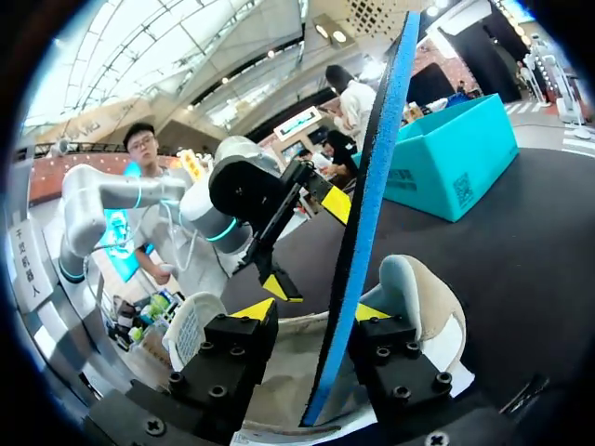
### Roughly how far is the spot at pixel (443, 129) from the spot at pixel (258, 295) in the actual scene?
0.519 metres

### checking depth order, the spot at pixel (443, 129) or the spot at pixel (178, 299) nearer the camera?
The spot at pixel (443, 129)

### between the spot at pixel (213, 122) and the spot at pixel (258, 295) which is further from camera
The spot at pixel (213, 122)

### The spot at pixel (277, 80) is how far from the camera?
5.191 metres

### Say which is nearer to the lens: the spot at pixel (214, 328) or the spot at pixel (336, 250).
The spot at pixel (214, 328)

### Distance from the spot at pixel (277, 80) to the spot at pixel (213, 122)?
2.608 metres

